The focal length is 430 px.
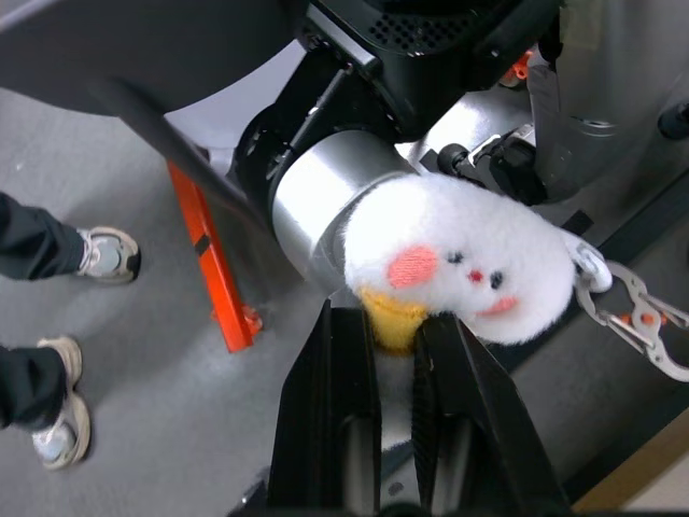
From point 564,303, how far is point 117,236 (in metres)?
0.963

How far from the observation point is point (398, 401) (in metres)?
0.084

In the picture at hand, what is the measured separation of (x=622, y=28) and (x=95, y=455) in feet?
3.664

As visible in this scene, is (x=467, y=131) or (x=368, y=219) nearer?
(x=368, y=219)

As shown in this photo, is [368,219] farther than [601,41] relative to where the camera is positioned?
No

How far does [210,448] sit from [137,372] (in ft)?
0.747

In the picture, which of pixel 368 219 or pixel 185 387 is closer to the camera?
pixel 368 219

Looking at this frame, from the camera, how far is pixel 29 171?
981mm

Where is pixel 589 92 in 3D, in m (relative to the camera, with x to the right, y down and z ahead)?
(0.191, -0.126, 0.318)

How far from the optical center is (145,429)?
2.944ft

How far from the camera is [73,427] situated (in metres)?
0.884

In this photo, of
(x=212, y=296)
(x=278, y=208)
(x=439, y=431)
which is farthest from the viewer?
(x=212, y=296)

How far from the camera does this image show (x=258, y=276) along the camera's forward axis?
0.874 meters

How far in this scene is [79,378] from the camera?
927 mm

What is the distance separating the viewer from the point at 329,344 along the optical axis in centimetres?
7.7

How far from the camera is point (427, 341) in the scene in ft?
0.251

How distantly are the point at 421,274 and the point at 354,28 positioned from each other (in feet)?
0.565

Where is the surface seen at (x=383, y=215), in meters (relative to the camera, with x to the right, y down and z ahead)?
(0.009, -0.008, 0.081)

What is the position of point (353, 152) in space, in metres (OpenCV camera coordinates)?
(0.008, -0.050, 0.201)

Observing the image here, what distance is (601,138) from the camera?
359 mm

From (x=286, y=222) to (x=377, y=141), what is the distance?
0.061 meters

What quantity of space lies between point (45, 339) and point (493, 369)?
1.098m

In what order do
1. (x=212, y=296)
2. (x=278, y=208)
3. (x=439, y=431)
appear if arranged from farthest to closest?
(x=212, y=296), (x=278, y=208), (x=439, y=431)
